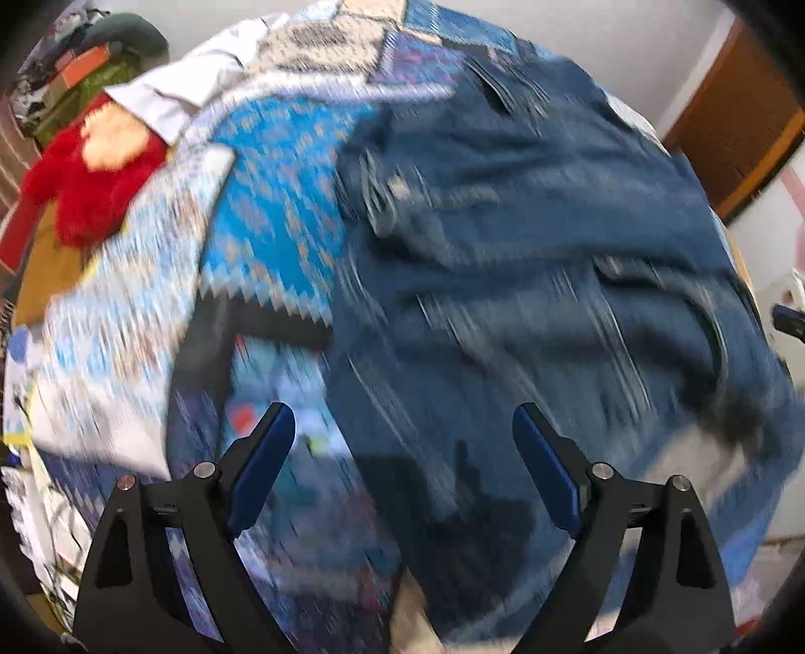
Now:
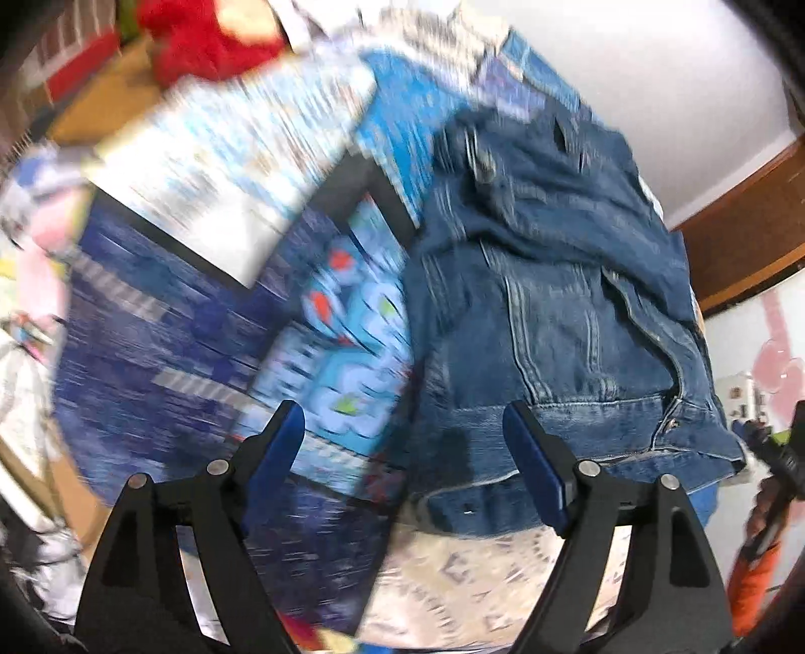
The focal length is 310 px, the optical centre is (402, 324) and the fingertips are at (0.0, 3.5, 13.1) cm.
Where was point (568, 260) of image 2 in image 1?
[545, 267]
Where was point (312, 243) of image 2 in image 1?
[198, 424]
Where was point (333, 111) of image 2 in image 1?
[180, 241]
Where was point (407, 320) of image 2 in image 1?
[345, 444]
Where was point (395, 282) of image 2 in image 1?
[317, 407]
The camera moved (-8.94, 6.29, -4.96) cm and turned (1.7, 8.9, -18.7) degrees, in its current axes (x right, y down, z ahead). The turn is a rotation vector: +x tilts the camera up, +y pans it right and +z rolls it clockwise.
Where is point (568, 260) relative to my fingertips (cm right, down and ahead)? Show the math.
Match in image 1: (545, 267)
Lens distortion: too large to triangulate
Depth ≈ 27.1 cm
Right of the camera ≈ 16.5 cm
Down from the camera ≈ -6.3 cm
From the fingertips = (right, down, depth) - fingertips = (16.5, -6.3, 27.1) - (0.0, 3.5, 13.1) = (16.5, -9.8, 14.0) cm
Would closing now pinch that exact spot? no
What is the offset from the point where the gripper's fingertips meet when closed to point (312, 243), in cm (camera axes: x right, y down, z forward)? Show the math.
Match in image 1: (198, 424)
Lens distortion: too large to triangulate
Depth ≈ 17.1 cm
Right of the camera ≈ -5.3 cm
Down from the camera ≈ -4.7 cm
From the fingertips = (right, down, depth) - fingertips = (-5.3, -4.7, 17.1) - (0.0, 3.5, 13.1) = (-5.3, -8.2, 4.0) cm
Would closing now pinch that exact spot? no
